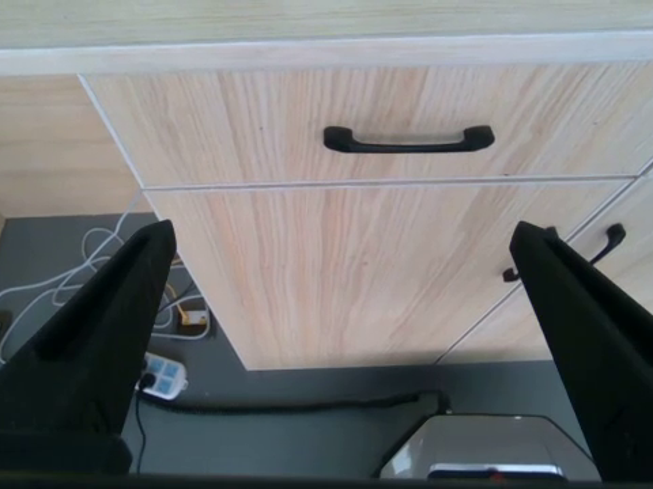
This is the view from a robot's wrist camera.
<question>Given the point at (563, 207) and the point at (80, 71), return the one closer to the camera.</question>
<answer>point at (80, 71)</answer>
<question>Estimate depth: the drawers located at (423, 122). I need it in m. Number only.</question>
<answer>0.348</answer>
